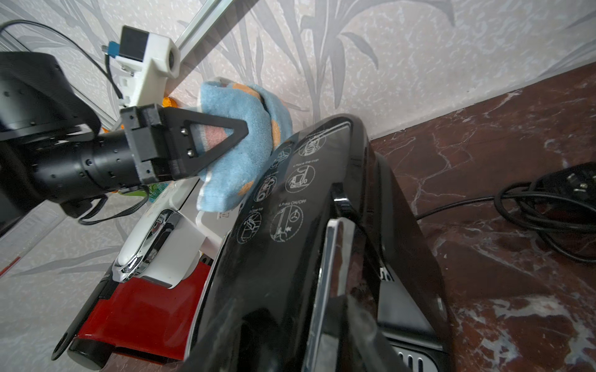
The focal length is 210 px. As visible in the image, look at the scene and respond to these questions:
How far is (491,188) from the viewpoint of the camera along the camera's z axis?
293 mm

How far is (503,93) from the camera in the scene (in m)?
0.370

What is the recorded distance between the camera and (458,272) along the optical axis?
0.848 feet

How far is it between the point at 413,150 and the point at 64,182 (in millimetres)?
507

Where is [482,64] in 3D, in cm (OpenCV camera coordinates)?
(35.1, -21.0, 38.2)

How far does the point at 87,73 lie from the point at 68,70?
0.074 meters

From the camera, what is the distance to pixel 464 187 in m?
0.314

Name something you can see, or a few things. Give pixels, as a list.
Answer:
- chrome handle [328, 274]
- coiled black cord [554, 205]

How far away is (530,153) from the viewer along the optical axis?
0.950ft

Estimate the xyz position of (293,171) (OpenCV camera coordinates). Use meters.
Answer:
(0.002, -0.012, 0.167)

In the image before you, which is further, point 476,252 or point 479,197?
point 479,197

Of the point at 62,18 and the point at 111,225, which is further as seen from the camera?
the point at 111,225

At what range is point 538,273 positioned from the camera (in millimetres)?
219

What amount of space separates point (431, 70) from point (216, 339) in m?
0.523

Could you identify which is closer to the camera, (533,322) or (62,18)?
(533,322)

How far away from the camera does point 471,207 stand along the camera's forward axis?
29.3cm

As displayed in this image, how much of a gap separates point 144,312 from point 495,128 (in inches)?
27.02

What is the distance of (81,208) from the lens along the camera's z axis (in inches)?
8.85
